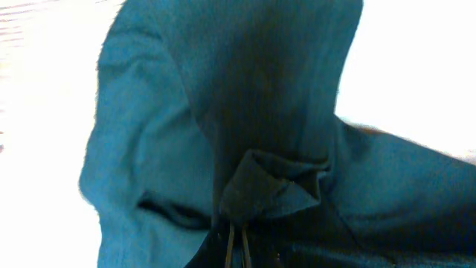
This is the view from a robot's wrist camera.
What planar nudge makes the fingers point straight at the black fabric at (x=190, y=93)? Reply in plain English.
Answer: Jog 3.2 cm to the left and 2.6 cm up.
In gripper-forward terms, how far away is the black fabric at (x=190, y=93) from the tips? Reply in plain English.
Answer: It's 8.6 cm.
